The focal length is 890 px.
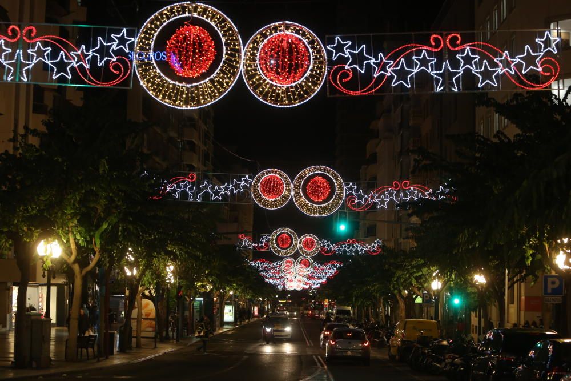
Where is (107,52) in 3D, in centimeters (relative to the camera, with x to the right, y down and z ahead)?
(-423, -327, 2105)

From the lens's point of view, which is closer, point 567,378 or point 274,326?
point 567,378

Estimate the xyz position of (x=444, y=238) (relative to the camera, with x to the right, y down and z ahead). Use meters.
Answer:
(5.81, 1.75, 32.34)

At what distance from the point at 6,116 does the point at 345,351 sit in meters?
25.7

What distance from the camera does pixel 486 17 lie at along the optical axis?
57.1m

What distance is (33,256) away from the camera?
33.4 metres

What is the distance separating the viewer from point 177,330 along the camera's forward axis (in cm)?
5494

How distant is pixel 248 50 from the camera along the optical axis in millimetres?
18672

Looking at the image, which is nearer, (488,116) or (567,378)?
(567,378)

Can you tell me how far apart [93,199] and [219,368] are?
7.92 m

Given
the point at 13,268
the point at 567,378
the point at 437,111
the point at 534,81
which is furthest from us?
the point at 437,111

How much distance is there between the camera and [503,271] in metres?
32.8

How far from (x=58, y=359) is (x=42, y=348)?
17.2ft

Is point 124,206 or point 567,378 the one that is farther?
point 124,206

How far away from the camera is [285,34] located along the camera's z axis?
1850 centimetres

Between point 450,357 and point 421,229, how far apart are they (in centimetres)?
1561

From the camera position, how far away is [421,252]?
4188cm

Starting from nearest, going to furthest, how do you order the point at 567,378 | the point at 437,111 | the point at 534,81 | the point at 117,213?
the point at 567,378 < the point at 534,81 < the point at 117,213 < the point at 437,111

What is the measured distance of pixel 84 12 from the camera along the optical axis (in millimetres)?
60812

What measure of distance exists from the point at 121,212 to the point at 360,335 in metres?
12.1

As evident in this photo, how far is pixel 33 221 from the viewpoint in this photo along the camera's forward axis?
2922 centimetres

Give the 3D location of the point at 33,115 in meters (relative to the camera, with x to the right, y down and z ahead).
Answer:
(-15.39, -4.61, 54.19)

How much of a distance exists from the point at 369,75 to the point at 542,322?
22368 millimetres
